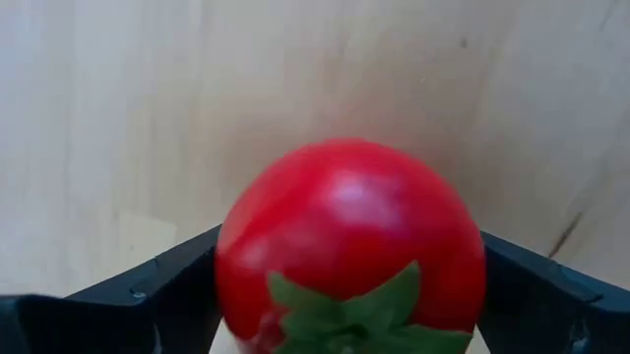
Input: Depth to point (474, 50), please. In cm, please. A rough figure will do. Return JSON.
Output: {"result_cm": 11}
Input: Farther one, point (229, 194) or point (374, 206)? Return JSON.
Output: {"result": "point (229, 194)"}
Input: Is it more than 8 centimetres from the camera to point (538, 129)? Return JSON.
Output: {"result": true}
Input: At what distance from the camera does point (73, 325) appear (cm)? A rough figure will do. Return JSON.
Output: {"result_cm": 4}
